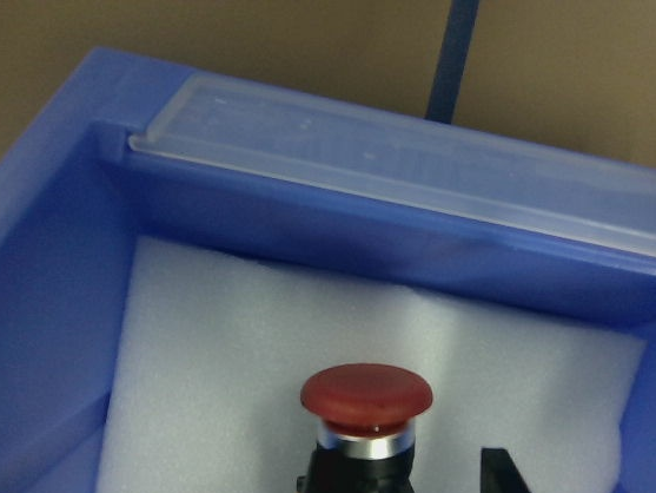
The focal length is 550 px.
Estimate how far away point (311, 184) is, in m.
0.14
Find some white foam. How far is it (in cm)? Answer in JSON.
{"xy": [210, 433], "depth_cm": 18.3}
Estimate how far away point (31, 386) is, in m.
0.13
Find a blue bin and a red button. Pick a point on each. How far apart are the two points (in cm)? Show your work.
Blue bin: pixel (147, 146), depth ≈ 13.5 cm
Red button: pixel (364, 400), depth ≈ 15.0 cm
Offset in the image plane ≈ 8.5 cm
Depth offset = 15.0 − 13.5 = 1.5 cm
Total distance = √(offset in the image plane² + depth offset²) = √(8.5² + 1.5²) = 8.6 cm
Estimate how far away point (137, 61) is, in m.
0.15
